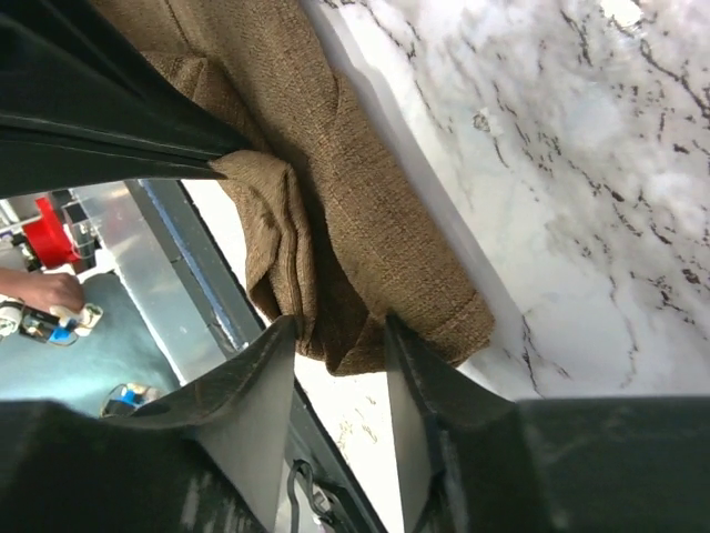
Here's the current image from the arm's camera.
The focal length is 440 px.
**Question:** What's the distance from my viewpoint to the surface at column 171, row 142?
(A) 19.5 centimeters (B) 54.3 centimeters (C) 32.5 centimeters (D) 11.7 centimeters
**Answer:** D

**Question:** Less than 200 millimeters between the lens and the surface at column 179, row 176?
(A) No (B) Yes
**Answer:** B

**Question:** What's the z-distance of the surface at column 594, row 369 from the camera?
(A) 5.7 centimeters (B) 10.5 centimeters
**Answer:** B

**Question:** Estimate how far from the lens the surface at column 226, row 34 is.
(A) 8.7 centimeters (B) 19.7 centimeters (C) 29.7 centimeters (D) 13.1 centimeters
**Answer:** D

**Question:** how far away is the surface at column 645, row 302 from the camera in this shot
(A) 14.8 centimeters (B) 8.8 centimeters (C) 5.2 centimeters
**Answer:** B

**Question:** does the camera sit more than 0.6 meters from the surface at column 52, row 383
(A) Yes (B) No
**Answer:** A

